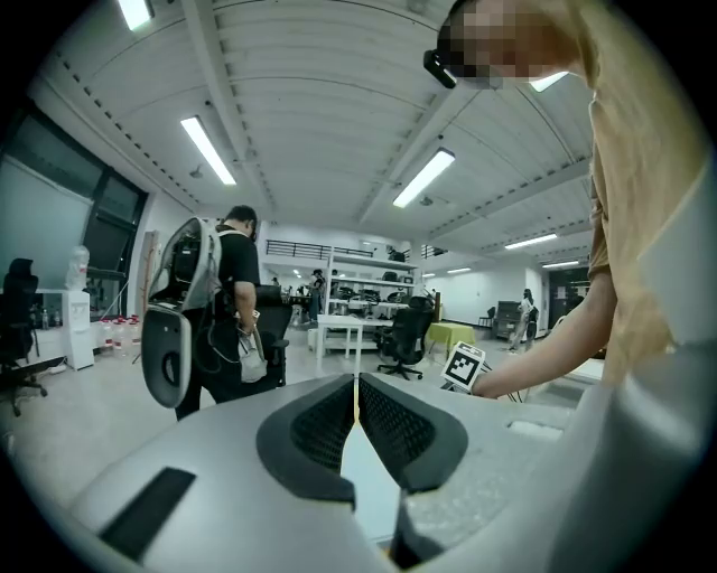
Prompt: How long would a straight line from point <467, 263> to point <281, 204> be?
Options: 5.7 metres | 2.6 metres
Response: 5.7 metres

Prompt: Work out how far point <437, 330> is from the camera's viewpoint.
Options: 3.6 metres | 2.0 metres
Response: 3.6 metres

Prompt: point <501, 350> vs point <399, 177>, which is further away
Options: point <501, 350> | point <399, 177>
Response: point <501, 350>

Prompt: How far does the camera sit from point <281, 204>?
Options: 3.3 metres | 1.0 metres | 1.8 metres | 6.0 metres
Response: 3.3 metres

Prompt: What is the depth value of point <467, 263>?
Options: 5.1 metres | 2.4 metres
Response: 5.1 metres

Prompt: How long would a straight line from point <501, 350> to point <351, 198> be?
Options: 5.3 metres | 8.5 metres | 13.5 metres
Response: 5.3 metres

